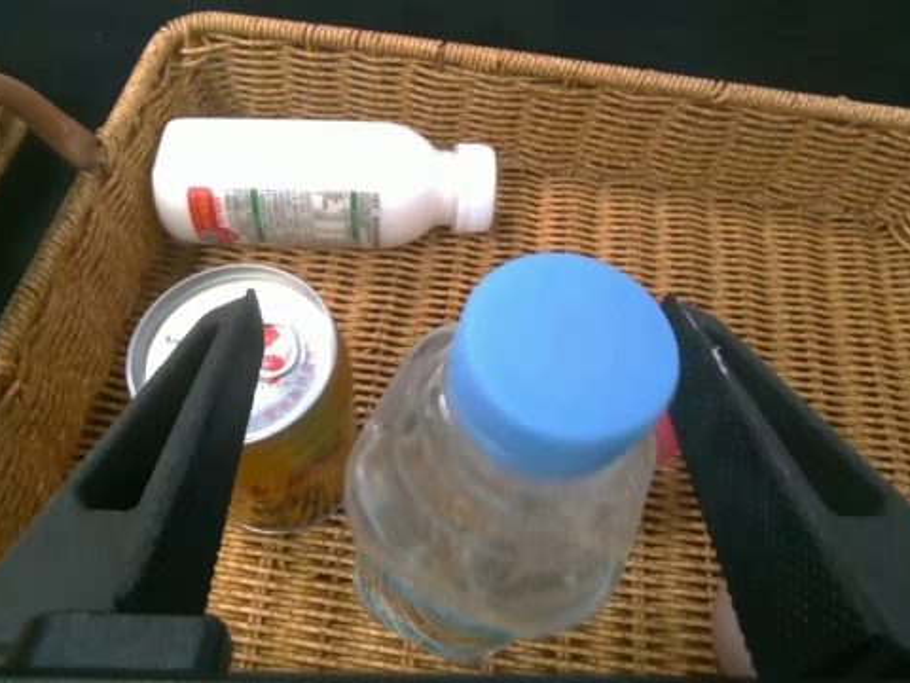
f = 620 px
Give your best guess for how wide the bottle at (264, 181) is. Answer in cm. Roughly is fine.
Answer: about 5 centimetres
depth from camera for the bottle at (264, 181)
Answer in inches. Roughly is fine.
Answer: about 11 inches
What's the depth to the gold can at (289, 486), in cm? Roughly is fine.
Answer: about 19 centimetres
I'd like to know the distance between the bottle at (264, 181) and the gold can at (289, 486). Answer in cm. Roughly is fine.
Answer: about 14 centimetres
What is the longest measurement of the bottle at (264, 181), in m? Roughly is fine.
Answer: about 0.15 metres
